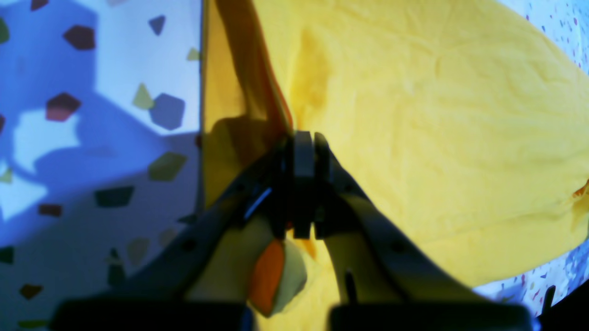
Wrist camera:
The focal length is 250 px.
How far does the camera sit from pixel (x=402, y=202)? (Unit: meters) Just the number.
0.168
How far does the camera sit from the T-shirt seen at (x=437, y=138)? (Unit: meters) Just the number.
0.178
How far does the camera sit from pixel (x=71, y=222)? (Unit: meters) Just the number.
0.091
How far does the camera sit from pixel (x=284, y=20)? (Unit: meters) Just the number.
0.122
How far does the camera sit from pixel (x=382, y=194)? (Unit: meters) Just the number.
0.160
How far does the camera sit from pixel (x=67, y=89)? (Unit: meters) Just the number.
0.087
